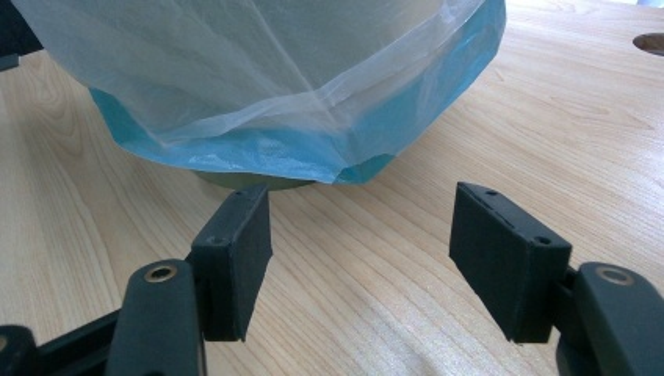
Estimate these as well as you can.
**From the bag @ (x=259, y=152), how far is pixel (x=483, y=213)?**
~105 mm.

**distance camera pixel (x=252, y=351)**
~142 mm.

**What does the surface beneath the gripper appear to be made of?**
It appears to be made of wood or a wood-effect laminate.

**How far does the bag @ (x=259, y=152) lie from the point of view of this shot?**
~160 mm.

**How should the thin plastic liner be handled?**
Gently, to avoid tearing it.

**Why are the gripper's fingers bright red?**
They are black, not red.

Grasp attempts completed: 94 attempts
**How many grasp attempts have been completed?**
94 attempts

